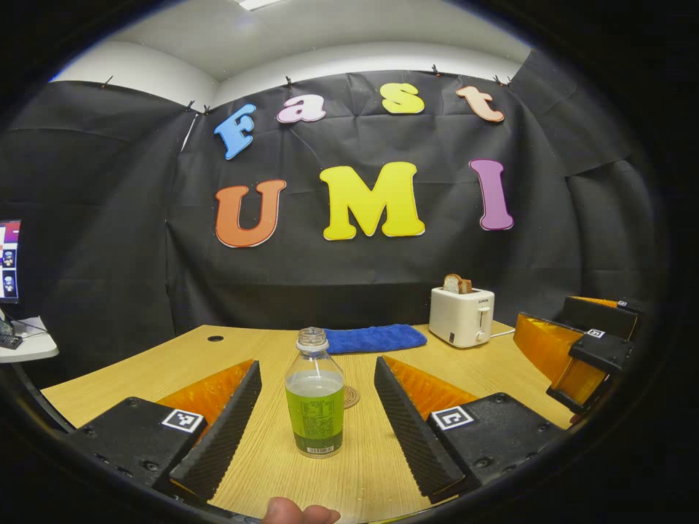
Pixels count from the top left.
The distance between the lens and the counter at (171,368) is 338 mm.
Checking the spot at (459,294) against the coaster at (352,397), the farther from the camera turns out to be the spot at (459,294).
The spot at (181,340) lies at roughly 509 mm from the camera.
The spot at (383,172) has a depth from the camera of 712 mm.
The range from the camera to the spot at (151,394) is 224 mm.
